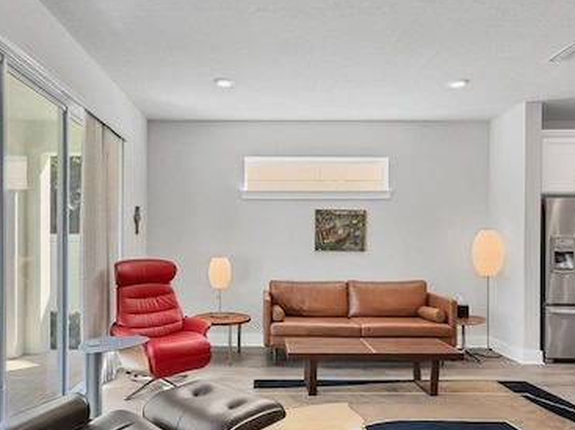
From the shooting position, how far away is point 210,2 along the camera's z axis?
9.31 feet

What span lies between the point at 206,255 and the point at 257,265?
0.65 m

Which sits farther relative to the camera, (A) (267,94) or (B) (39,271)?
(A) (267,94)

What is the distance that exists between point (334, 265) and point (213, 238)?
1.52 m

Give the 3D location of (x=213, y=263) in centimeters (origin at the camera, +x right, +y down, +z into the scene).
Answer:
(-85, 56, 505)

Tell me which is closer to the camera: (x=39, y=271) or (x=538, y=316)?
(x=39, y=271)

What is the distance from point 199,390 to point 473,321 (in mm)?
3391

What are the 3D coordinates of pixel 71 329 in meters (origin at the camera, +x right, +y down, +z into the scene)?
(-1.76, 0.93, 3.50)

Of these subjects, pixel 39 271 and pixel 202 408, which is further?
pixel 39 271

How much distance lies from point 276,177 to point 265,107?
3.07 ft

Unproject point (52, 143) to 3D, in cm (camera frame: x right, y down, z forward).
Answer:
(-187, -57, 352)

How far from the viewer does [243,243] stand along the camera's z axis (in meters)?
5.49

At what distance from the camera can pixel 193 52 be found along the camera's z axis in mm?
3559

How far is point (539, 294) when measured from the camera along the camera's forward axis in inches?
194

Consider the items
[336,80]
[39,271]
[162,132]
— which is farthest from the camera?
[162,132]

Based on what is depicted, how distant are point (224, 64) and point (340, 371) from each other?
308cm

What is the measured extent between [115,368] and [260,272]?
2.04 m

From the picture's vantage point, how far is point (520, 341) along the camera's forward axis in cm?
487

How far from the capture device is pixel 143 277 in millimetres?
4027

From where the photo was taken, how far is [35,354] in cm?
327

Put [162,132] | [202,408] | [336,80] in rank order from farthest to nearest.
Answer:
[162,132] > [336,80] > [202,408]

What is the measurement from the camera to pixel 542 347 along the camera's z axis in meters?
4.87

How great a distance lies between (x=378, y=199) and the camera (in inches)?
220
